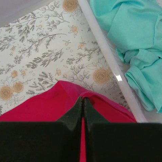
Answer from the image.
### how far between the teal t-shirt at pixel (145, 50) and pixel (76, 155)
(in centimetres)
That's roughly 20.9 centimetres.

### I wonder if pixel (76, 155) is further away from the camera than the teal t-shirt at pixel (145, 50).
no

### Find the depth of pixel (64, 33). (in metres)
About 0.341 metres.

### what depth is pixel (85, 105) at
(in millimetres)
Estimated at 113 millimetres.

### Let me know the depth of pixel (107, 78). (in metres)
The camera is 0.316 metres from pixel (107, 78).

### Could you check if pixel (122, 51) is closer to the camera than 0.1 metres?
no

